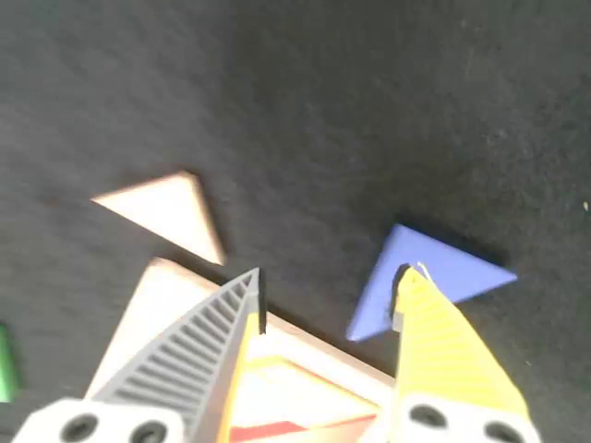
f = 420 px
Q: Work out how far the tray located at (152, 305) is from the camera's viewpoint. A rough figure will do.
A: 0.16 m.
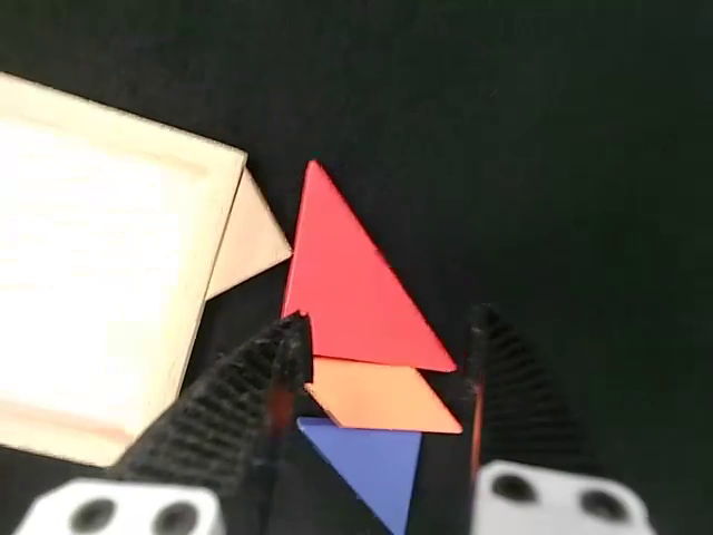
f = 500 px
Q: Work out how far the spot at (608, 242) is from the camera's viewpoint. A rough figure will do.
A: 0.20 m.
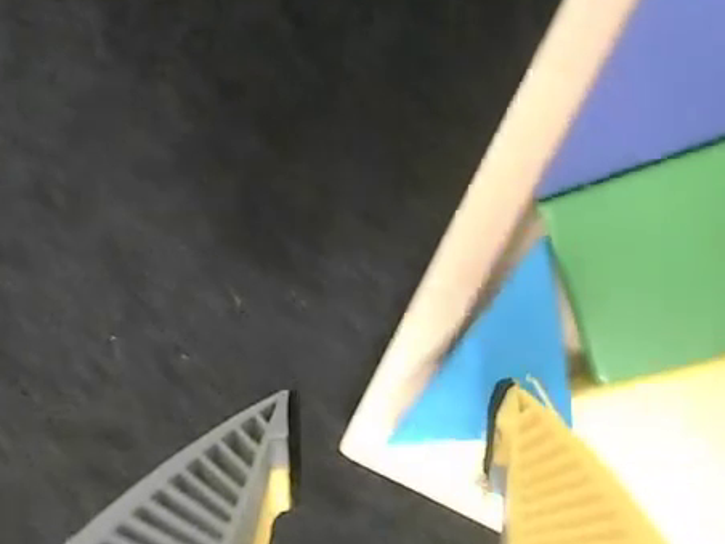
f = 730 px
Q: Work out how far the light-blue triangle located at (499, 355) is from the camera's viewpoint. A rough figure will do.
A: 0.14 m.
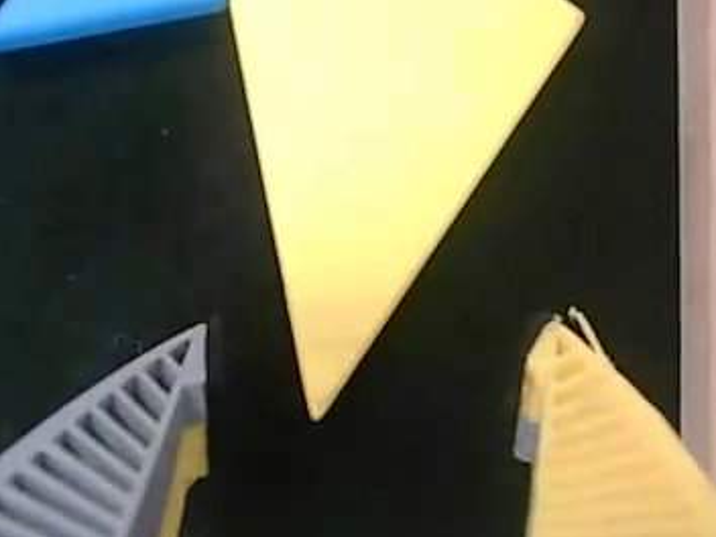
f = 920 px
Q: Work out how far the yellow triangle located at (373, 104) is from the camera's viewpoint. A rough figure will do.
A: 0.13 m.
